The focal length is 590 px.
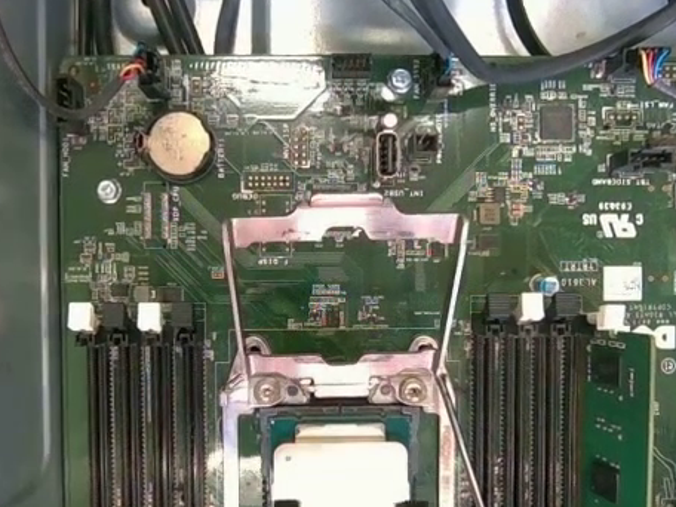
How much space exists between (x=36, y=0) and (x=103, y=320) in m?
0.100

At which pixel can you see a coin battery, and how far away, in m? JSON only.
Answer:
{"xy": [180, 143], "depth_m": 0.186}

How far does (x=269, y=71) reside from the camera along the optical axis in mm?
195

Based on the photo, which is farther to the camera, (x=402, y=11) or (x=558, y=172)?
(x=558, y=172)

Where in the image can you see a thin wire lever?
[466,452]

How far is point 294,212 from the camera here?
0.624ft

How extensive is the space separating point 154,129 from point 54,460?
110mm

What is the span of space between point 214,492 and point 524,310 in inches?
4.47

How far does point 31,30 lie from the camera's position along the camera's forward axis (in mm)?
179

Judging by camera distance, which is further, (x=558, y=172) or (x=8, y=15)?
(x=558, y=172)

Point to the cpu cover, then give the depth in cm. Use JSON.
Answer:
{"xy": [343, 221], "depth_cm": 19.1}

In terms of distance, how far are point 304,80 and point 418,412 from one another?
0.113 metres

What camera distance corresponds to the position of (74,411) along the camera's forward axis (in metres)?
0.184

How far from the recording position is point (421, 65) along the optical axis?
0.197m

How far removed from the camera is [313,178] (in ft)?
0.635

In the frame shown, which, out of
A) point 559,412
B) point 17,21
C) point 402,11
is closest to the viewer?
point 402,11

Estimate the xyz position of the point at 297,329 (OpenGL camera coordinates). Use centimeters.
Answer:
(-1.3, -2.5, -19.0)

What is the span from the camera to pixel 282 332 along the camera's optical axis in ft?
0.624

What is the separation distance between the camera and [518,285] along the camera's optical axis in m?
0.195

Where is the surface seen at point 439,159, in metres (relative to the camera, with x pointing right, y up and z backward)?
(0.033, 0.030, -0.196)
